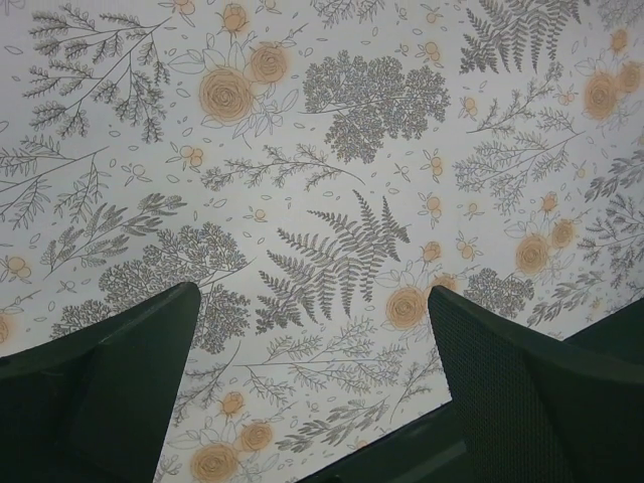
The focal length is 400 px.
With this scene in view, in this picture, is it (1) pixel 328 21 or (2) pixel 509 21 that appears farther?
(2) pixel 509 21

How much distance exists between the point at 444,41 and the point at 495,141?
0.330ft

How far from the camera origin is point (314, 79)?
311mm

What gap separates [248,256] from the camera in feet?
1.041

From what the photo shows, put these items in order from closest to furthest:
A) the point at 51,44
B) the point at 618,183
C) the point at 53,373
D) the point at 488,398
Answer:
the point at 53,373
the point at 488,398
the point at 51,44
the point at 618,183

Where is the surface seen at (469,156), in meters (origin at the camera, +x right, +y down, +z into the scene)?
(0.142, -0.081, 0.358)

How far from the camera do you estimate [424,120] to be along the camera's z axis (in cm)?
34.1

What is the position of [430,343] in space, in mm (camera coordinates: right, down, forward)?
(111, 94, 377)

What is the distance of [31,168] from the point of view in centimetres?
26.8

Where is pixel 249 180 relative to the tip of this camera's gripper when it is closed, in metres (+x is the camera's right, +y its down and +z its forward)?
(-0.049, -0.068, 0.159)

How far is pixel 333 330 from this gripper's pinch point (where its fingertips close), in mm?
207

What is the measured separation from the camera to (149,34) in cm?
27.5

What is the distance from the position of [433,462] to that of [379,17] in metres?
0.420

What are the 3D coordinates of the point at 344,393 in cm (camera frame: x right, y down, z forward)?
(2.8, 13.6, 36.0)

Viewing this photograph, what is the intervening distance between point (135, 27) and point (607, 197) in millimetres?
467

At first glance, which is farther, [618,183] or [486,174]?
[618,183]

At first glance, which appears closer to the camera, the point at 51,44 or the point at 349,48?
the point at 51,44

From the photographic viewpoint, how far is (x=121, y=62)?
0.273 metres

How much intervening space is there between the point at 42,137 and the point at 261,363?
23.4cm

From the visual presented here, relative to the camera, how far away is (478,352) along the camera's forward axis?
10.3 cm

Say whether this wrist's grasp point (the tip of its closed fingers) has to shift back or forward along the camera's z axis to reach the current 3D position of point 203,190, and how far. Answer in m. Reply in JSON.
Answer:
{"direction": "forward", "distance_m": 0.151}

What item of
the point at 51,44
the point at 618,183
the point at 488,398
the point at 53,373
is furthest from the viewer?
the point at 618,183

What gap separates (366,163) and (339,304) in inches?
4.85

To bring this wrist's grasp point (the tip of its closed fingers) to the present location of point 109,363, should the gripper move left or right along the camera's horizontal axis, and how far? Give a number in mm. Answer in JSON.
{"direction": "left", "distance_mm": 44}

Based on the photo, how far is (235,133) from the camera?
30.1 centimetres

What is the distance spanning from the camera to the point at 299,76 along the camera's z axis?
30.7cm

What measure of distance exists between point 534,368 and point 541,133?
37.2cm
